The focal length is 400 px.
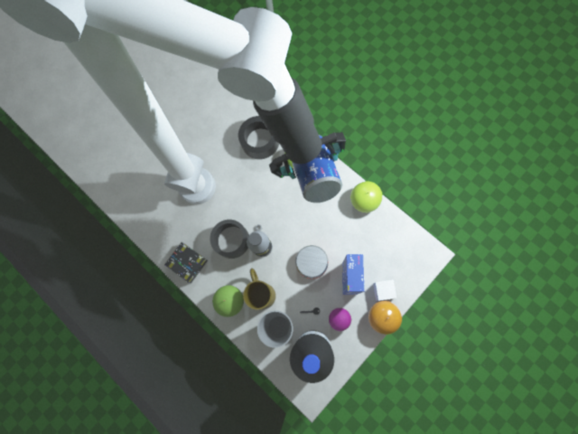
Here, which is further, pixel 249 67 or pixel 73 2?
pixel 249 67

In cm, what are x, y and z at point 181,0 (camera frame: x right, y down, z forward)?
(-12.0, -24.0, 44.7)

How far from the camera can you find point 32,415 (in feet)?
5.537

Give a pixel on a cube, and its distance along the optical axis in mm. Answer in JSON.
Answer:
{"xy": [385, 290], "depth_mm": 990}

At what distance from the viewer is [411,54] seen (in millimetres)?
1936

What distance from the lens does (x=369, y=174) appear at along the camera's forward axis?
1.818m

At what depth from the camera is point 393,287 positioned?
0.990 m

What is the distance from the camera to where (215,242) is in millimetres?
1053

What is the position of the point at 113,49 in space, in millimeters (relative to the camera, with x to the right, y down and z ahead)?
(-212, -202, 487)

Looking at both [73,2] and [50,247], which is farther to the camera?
[50,247]

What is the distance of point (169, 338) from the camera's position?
1.291 m

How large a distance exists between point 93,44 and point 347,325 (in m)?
0.779

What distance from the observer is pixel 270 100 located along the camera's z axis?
0.548 meters

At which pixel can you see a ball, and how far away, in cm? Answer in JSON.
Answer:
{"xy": [340, 319], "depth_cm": 97.0}

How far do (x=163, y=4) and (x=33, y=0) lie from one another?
11.9 centimetres

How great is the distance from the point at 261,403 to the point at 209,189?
85.5 cm

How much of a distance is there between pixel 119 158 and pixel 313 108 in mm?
1020

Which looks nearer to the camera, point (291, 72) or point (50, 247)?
point (50, 247)

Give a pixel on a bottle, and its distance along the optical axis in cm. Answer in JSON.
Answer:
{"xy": [259, 243], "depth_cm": 95.5}

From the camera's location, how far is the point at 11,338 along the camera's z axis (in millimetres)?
1767
